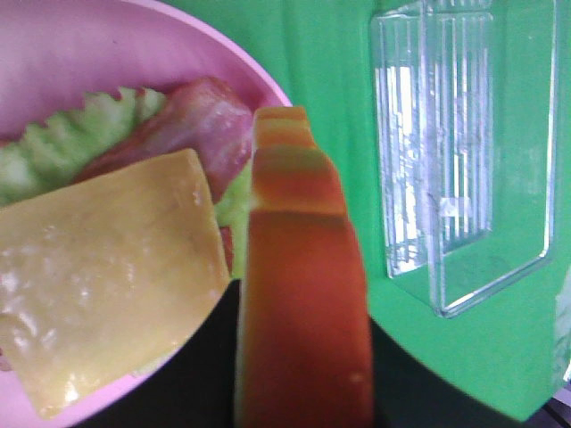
Query: Find the real distance, not the image one, between the point at (205,303) and the pink plate at (53,45).
a: 119 millimeters
b: 83 millimeters
Result: a
Query: i need the depth for the pink plate at (53,45)
a: 167 millimeters
b: 97 millimeters
Result: a
Query: How far is the point at (433,343) from where the picture was taken?
a: 357 millimeters
b: 236 millimeters
Result: a
Query: Estimate depth: the point at (434,259).
a: 544 millimeters
b: 261 millimeters
Result: b
Query: I'm trying to figure out how much farther back the point at (322,104) is than the point at (205,303). Any idea?
a: 39 millimeters
b: 105 millimeters
c: 172 millimeters
d: 64 millimeters
Result: d
Query: Work out how far the point at (484,303) is from the camera's viewpoint.
a: 179 millimeters
b: 847 millimeters
c: 389 millimeters
Result: c
